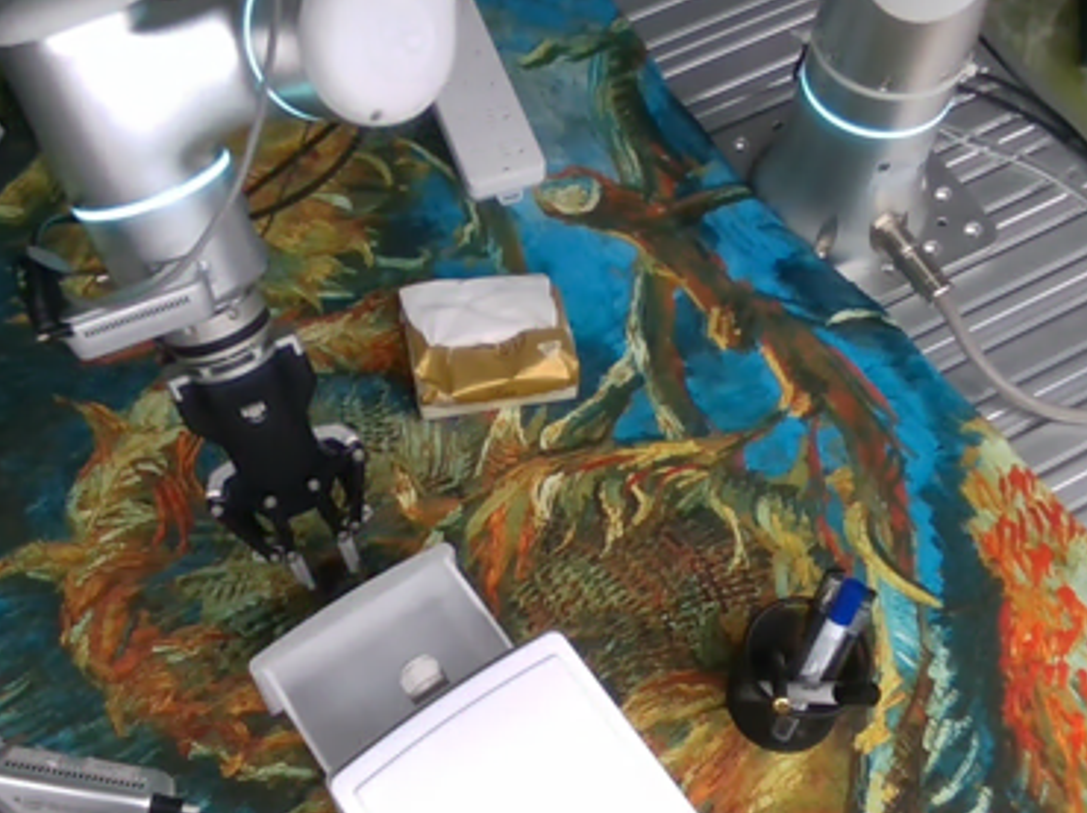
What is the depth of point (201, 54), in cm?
77.6
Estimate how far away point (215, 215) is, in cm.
82.5
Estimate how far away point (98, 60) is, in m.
0.753
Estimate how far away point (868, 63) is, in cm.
101.9
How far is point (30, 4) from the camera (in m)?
0.732
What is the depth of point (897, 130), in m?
1.073
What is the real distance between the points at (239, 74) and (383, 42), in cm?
10.1
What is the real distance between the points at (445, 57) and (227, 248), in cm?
18.1
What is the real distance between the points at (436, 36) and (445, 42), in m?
0.008
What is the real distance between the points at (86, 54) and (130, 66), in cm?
2.4
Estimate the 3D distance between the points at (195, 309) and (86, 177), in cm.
10.0
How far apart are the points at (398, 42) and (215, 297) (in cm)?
20.0
